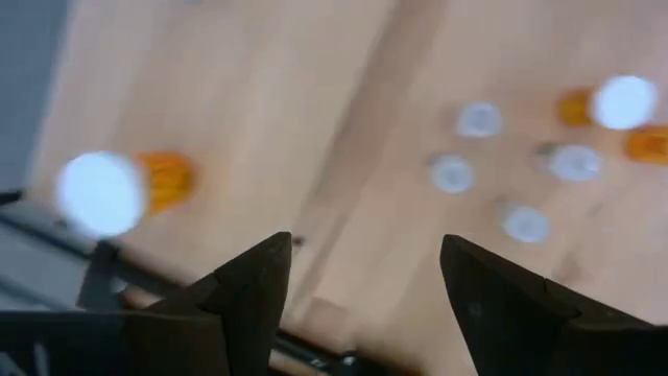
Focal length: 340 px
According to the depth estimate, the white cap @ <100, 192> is 7 inches from the camera.
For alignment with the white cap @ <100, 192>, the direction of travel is left.
